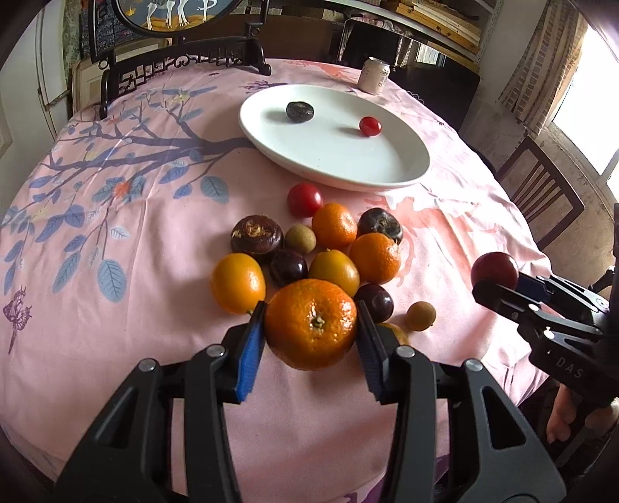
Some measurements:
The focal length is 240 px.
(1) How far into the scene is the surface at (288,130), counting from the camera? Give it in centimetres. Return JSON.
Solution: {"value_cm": 28.2}
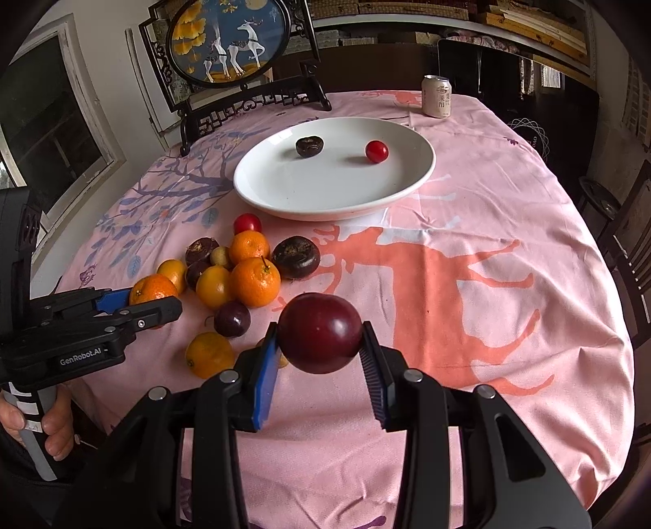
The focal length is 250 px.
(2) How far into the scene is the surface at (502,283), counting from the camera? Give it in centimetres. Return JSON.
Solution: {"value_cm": 17.2}
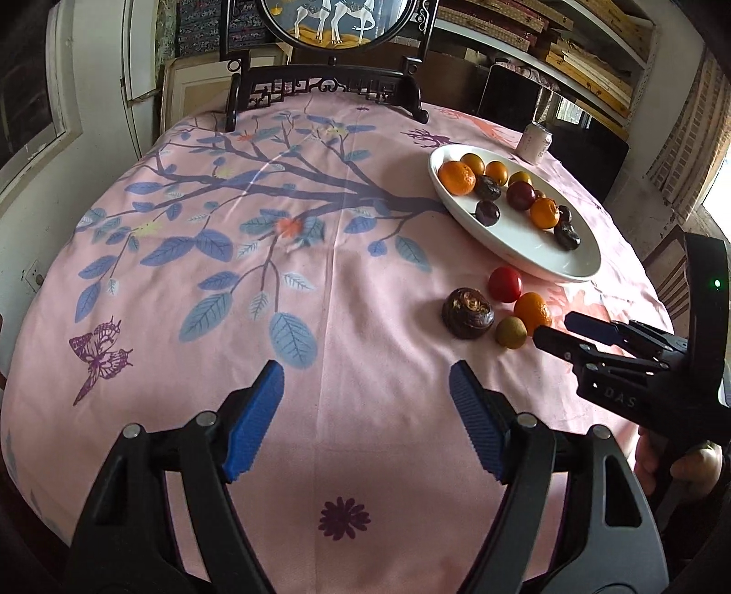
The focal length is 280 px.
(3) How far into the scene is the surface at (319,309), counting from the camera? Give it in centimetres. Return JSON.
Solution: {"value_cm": 19.1}
